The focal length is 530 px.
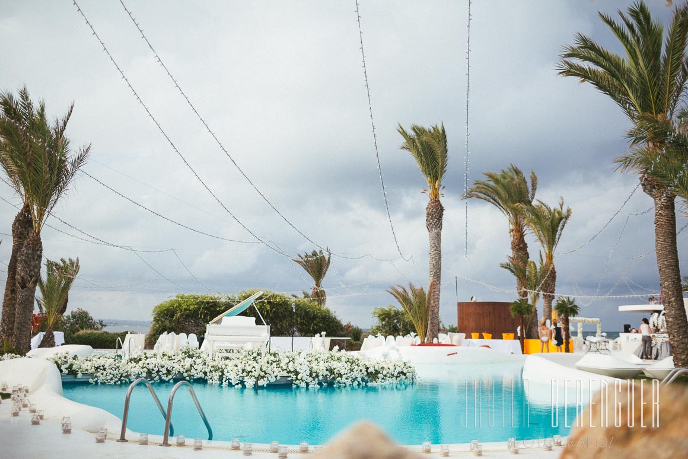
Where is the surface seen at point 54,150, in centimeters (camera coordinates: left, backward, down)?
(679, -1234, -186)

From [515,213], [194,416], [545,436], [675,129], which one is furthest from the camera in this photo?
[515,213]

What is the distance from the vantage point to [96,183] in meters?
14.3

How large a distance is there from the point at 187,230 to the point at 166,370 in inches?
336

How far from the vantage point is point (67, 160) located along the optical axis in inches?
507

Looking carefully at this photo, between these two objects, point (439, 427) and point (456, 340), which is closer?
point (439, 427)

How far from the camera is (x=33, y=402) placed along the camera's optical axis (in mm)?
5819

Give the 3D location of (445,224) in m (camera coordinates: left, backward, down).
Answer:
(-3.84, -19.96, -0.19)

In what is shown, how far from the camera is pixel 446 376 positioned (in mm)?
13085

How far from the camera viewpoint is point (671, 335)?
35.4 ft

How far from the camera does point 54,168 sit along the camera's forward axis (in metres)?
12.3

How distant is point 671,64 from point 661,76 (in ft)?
1.24

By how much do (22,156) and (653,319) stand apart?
2042 cm

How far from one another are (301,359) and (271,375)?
0.76m

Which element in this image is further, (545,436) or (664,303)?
(664,303)

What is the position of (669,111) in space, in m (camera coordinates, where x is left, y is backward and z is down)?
(-7.03, -11.39, -2.56)

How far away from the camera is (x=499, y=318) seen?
23.2 meters

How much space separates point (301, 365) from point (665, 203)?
8.34m

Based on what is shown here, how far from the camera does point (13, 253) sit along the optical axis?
13212 mm

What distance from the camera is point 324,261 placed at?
1067 inches

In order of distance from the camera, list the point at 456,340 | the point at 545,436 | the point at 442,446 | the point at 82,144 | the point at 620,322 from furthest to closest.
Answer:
the point at 620,322, the point at 456,340, the point at 82,144, the point at 545,436, the point at 442,446

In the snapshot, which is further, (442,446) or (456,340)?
(456,340)

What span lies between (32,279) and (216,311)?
370 inches
